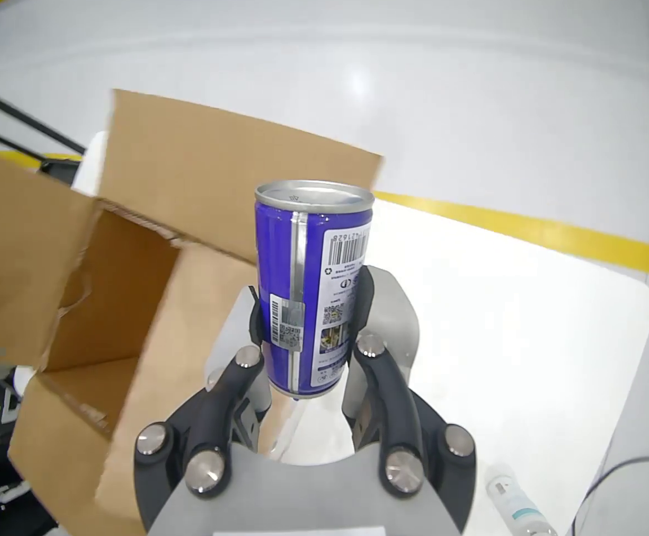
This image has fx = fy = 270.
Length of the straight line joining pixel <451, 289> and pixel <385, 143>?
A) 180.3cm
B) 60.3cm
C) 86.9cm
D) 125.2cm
C
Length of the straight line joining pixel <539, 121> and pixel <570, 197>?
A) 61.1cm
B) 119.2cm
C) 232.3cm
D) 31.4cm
D
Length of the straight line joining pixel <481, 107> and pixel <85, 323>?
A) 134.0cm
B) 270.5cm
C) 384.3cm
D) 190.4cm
A
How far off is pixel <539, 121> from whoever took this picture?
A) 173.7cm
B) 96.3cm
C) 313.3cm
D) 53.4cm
B
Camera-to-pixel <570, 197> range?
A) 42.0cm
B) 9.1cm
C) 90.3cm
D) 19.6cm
C
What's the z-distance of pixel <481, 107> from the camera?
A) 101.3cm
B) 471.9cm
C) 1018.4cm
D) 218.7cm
A
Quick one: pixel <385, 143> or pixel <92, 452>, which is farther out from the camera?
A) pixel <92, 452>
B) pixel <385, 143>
B
